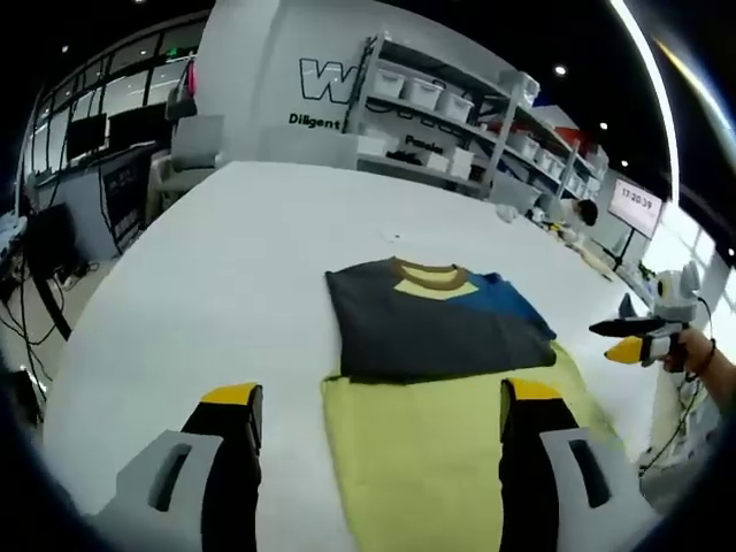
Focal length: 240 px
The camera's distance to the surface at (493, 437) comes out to 6.6 in.
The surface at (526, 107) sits 73.2 in from the camera.
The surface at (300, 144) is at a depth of 35.6 in.
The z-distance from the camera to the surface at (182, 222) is 13.2 in.
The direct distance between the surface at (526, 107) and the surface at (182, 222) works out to 123.9 in.
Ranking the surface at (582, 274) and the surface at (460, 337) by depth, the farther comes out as the surface at (582, 274).
